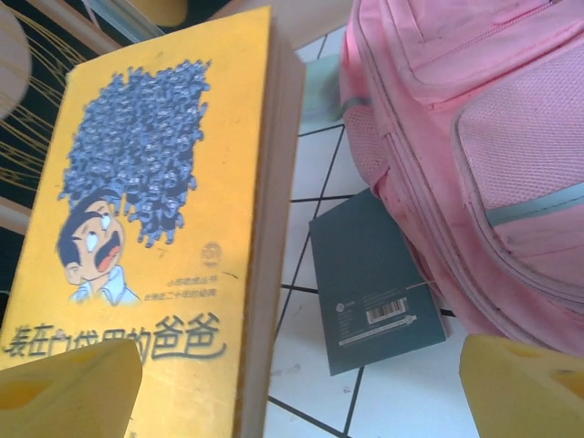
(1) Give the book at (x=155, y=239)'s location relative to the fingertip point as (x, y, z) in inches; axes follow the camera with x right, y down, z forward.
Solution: (-2.3, -1.1, 2.2)
